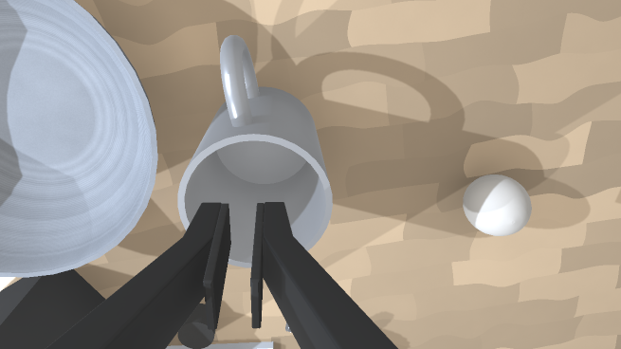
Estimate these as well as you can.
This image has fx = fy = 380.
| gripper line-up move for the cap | 0.053 m left and 0.172 m down |
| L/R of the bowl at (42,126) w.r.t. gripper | left |
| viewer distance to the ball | 0.230 m |
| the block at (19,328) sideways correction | 0.145 m left |
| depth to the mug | 0.247 m |
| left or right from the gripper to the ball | right |
